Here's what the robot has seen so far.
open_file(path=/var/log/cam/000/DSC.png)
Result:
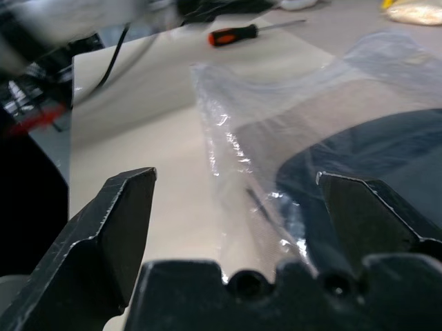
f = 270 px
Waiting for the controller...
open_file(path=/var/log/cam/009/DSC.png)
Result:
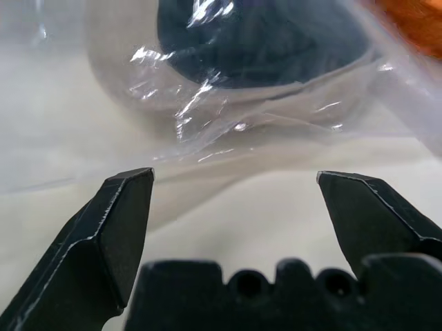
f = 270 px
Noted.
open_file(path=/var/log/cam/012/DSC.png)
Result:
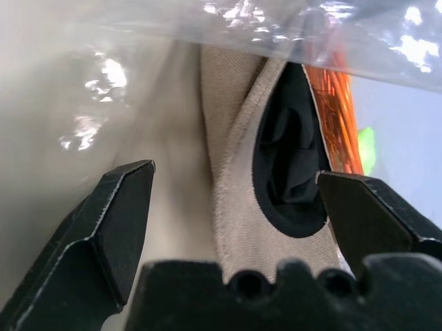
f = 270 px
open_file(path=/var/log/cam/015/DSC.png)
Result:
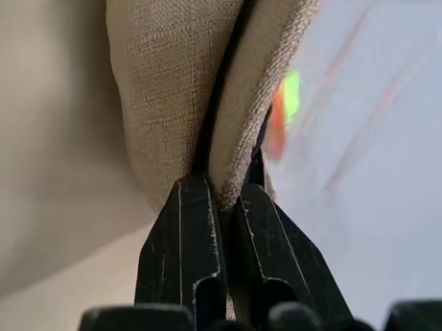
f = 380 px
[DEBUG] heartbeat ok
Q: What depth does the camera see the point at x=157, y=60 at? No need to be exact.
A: That's 10 cm.
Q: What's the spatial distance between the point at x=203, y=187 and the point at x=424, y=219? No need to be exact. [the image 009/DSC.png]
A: Roughly 11 cm in a straight line.
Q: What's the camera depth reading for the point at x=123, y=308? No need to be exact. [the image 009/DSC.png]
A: About 7 cm.
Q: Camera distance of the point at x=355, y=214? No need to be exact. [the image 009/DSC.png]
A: Maybe 8 cm.
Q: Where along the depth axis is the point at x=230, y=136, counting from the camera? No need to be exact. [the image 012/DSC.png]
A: 11 cm or so.
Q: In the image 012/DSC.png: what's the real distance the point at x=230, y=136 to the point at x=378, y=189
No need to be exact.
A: ~5 cm
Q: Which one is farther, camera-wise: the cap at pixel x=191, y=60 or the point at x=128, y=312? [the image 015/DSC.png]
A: The cap at pixel x=191, y=60 is the farther one.
